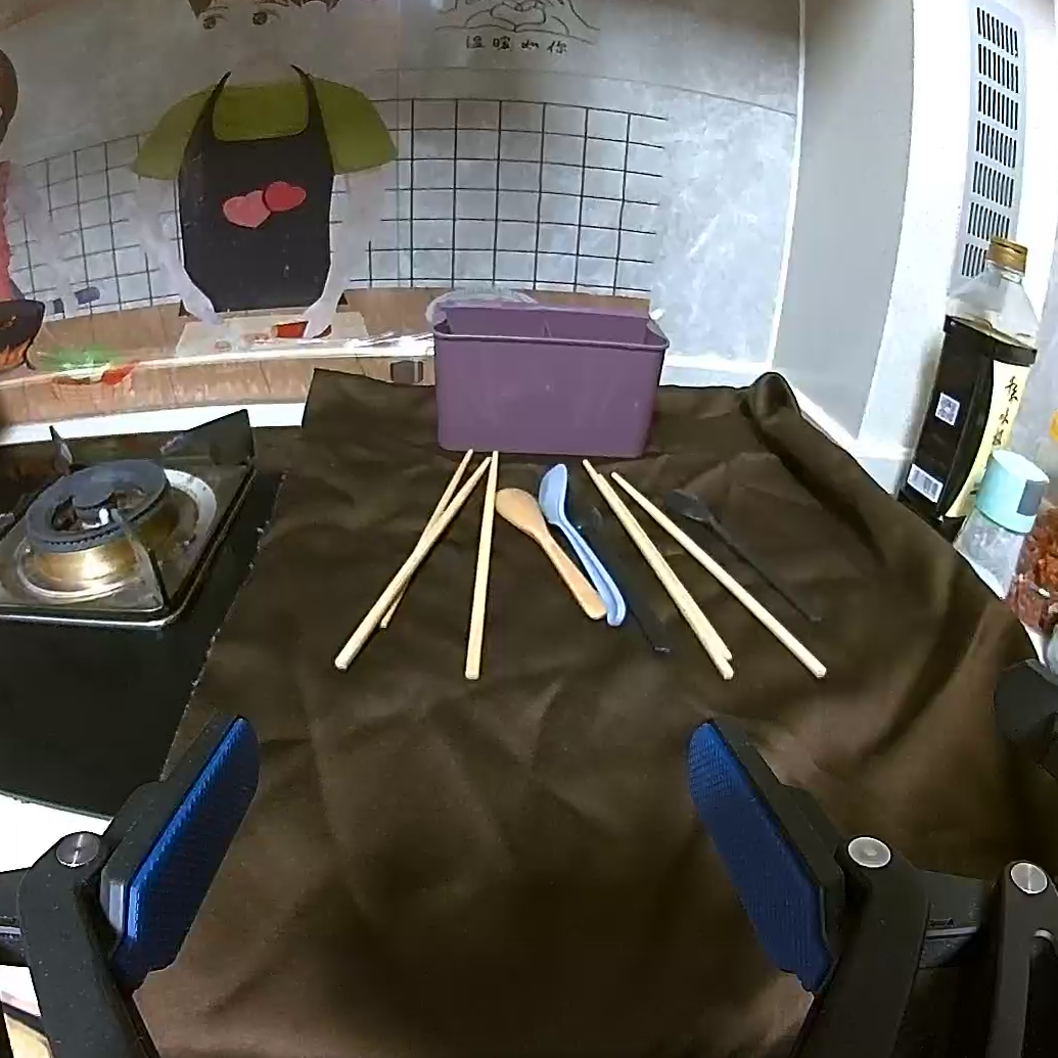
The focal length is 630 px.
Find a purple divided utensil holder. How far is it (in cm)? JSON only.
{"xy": [534, 379], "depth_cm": 48.4}
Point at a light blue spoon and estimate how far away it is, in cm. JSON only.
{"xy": [551, 495], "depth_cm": 42.9}
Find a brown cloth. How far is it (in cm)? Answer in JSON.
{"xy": [471, 937], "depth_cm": 20.0}
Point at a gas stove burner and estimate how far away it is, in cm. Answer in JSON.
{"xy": [74, 513], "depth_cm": 38.8}
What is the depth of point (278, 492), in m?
0.45
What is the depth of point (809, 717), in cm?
28.5
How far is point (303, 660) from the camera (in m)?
0.32
